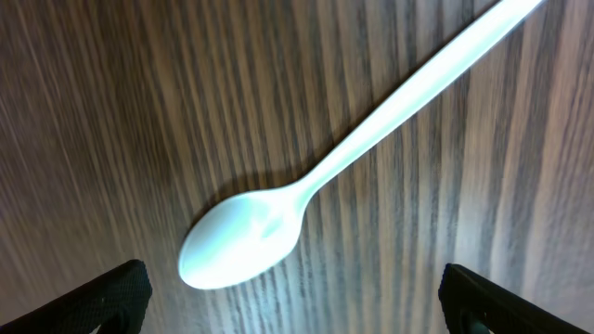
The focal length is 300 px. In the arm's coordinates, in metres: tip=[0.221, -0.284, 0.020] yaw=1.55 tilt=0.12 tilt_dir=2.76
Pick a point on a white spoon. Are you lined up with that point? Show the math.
White spoon: pixel (343, 159)
Spot straight below the gripper: (291, 229)
Gap right in the picture ≈ 0.019 m
Gap up in the picture ≈ 0.029 m
Picture right, in the arm's axes = (cos(yaw), sin(yaw)) = (cos(1.55), sin(1.55)) = (0.021, 1.000)
Picture up, in the arm's axes = (-sin(yaw), cos(yaw)) = (-1.000, 0.021)
Move = gap right × picture right + gap up × picture up = 0.019 × (0.021, 1.000) + 0.029 × (-1.000, 0.021) = (-0.029, 0.020) m
New position = tip + move = (0.221, -0.284) + (-0.029, 0.020) = (0.192, -0.264) m
Distance to move = √((-0.029)² + 0.020²) = 0.035 m
Lined up (within 0.02 m)? 0.035 ≥ 0.02, so no
